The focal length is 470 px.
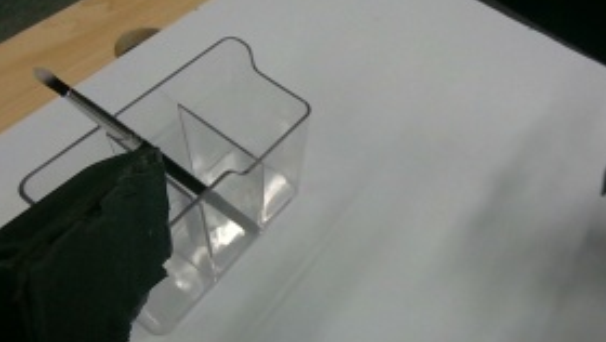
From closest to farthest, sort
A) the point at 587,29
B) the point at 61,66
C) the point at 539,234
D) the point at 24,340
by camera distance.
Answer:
the point at 24,340, the point at 539,234, the point at 61,66, the point at 587,29

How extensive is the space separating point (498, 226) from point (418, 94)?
128 millimetres

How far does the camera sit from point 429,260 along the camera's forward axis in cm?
30.5

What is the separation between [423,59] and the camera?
1.332ft

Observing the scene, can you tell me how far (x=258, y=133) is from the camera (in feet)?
0.936

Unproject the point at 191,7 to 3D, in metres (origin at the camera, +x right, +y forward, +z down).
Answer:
(-0.103, 0.448, -0.154)

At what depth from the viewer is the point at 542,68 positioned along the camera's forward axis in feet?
1.352

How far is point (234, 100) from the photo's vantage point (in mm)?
281

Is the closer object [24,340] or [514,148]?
[24,340]

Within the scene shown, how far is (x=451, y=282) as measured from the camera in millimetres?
298

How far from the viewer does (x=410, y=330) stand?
0.921 feet

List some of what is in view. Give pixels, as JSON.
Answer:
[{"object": "container", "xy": [219, 161]}, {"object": "stick", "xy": [100, 113]}]

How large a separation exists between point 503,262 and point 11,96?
15.03 inches

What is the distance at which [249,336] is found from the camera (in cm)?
27.5

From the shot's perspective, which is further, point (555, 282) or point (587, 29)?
point (587, 29)

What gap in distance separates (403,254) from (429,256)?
1.8 centimetres

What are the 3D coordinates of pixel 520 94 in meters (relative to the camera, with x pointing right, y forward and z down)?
(0.191, 0.392, -0.067)

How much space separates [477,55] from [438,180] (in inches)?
5.86
